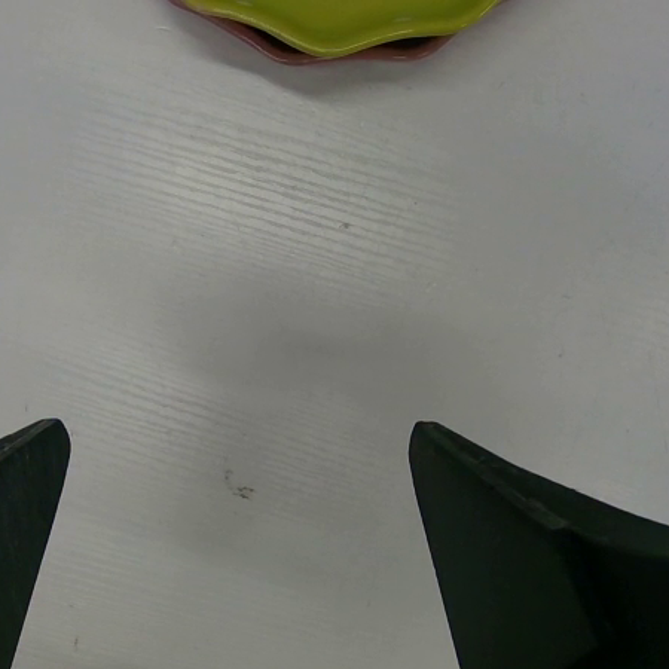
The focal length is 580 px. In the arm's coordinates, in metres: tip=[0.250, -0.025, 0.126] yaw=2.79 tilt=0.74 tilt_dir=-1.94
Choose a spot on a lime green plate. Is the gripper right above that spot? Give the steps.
Lime green plate: pixel (323, 28)
Spot straight below the gripper: (245, 367)
Gap right in the image ~ 0.029 m
Gap up in the image ~ 0.128 m
Image right, in the arm's axes = (cos(yaw), sin(yaw)) = (cos(2.79), sin(2.79)) = (-0.939, 0.344)
Image up, in the arm's axes = (-sin(yaw), cos(yaw)) = (-0.344, -0.939)
Move = gap right * image right + gap up * image up = 0.029 * (-0.939, 0.344) + 0.128 * (-0.344, -0.939) = (-0.071, -0.110) m
Target = tip + move = (0.250, -0.025) + (-0.071, -0.110) = (0.179, -0.135) m
Length of the move = sqrt((-0.071)**2 + (-0.110)**2) = 0.131 m
Lined up (within 0.02 m)? 0.131 >= 0.02, so no
